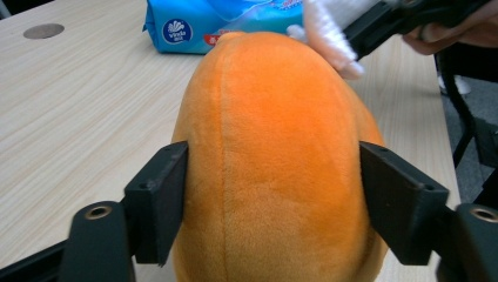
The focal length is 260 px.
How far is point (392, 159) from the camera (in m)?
0.081
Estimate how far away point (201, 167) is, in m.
0.083
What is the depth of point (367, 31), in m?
0.133
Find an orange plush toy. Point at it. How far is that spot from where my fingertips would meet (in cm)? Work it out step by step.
Where the fingertips would meet: pixel (270, 158), depth ≈ 11.4 cm
Orange plush toy: pixel (275, 121), depth ≈ 8.2 cm
Ahead = object depth − fingertip depth = 8.2 − 11.4 = -3.2 cm
Right of the fingertips ≈ -0.1 cm
Down from the fingertips ≈ -1.4 cm
Total distance = √(ahead² + right² + down²) = √((-3.2)² + (-0.1)² + (-1.4)²) = 3.5 cm
